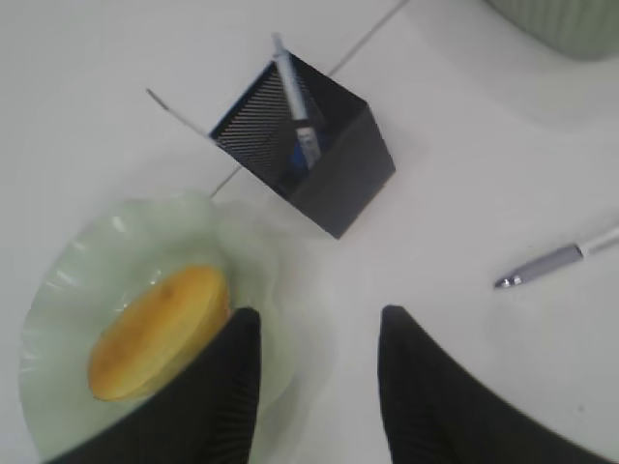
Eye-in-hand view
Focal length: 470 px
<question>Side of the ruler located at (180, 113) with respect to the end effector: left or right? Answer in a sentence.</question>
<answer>To line up with the ruler located at (180, 113), the gripper must shift left.</answer>
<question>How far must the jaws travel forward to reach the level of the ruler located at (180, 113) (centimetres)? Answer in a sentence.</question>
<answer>The remaining forward travel before the fingers are even with the ruler located at (180, 113) is 33.9 centimetres.</answer>
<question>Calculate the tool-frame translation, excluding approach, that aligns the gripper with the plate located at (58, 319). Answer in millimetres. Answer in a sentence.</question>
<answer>The in-plane displacement from the gripper axis to the plate located at (58, 319) amounts to 194 millimetres left and 131 millimetres down.</answer>
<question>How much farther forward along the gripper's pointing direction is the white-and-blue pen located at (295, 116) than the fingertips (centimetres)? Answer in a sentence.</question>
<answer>For the fingertips to be even with the white-and-blue pen located at (295, 116), the arm must advance 20.1 centimetres.</answer>
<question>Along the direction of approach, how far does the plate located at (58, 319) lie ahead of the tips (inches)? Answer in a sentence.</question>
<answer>The forward offset of the plate located at (58, 319) from the gripper's fingertips along the approach axis is 8.2 inches.</answer>
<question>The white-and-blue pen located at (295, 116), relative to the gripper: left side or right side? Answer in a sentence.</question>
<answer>Horizontally, the white-and-blue pen located at (295, 116) is offset from the gripper to the left.</answer>
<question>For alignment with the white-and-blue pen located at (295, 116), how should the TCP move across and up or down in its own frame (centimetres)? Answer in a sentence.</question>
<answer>To line the gripper up with the white-and-blue pen located at (295, 116) in its own frame, it should move 1.2 centimetres left and 2.4 centimetres up.</answer>
